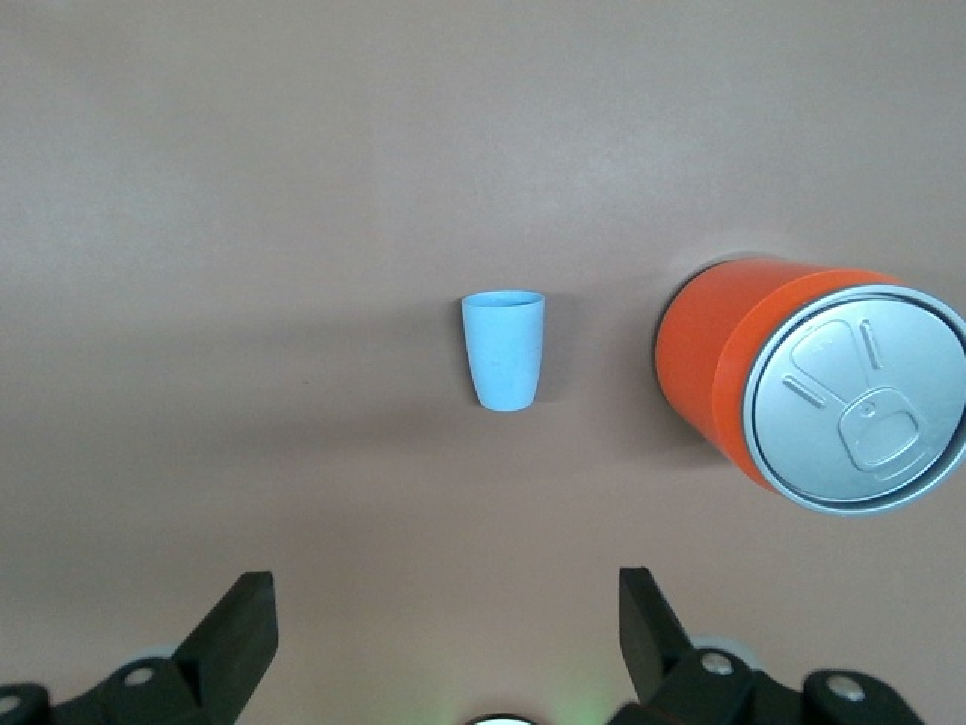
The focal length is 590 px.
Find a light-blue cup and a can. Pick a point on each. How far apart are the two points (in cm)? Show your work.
Light-blue cup: pixel (501, 317), depth ≈ 52.1 cm
Can: pixel (820, 373), depth ≈ 39.3 cm
Gap across the image ≈ 21.8 cm
Depth gap = 52.1 - 39.3 = 12.8 cm
Straight-line distance = √(gap across the image² + depth gap²) = √(21.8² + 12.8²) = 25.3 cm
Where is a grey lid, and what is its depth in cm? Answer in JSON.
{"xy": [856, 385], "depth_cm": 39.3}
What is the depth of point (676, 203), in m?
0.564
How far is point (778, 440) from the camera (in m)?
0.405
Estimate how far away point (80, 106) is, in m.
0.554
